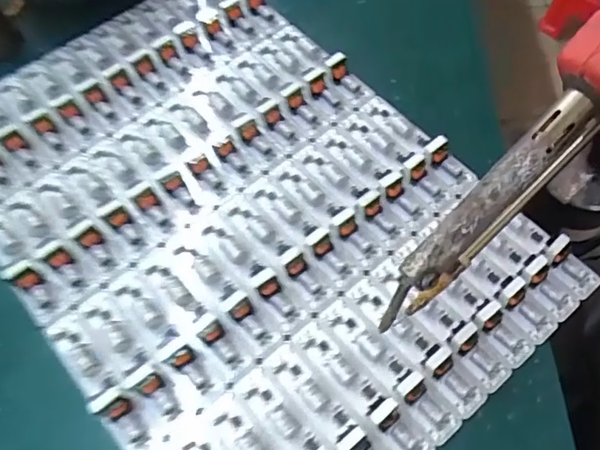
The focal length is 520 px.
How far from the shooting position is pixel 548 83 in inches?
54.08

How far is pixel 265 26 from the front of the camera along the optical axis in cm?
32.5

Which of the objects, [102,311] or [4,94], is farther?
[4,94]

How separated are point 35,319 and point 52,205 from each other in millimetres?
56

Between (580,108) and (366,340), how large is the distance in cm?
11.8

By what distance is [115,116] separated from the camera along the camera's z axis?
1.008 ft

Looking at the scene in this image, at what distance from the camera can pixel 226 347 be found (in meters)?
0.223

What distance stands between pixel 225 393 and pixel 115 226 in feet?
0.323

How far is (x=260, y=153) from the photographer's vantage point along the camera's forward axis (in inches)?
10.87

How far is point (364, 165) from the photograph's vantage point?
0.261 meters

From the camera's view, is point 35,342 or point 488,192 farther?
point 35,342

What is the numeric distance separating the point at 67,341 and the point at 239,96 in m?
0.148

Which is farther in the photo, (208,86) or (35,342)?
(208,86)

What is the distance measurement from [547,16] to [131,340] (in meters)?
1.425

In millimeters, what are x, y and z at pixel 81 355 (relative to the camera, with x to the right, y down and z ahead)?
(-87, 55, 231)

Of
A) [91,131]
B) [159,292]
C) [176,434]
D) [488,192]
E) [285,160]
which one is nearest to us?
[488,192]

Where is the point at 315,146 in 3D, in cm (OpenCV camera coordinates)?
(1.0, -4.0, 27.7)

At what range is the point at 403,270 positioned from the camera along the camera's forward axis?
17.7 centimetres

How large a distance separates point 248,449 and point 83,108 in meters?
0.204

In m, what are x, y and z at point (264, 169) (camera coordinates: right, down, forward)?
(-0.015, -0.027, 0.274)

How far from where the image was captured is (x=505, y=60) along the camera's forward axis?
1.305m

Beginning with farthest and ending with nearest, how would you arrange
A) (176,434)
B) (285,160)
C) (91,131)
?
(91,131) > (285,160) > (176,434)

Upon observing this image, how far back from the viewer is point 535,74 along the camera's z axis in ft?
4.411
